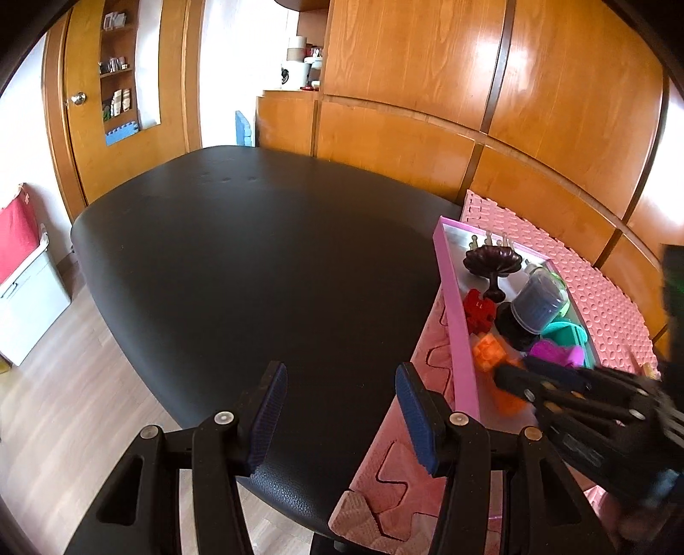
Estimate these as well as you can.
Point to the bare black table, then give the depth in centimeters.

(257,256), 28.7 cm

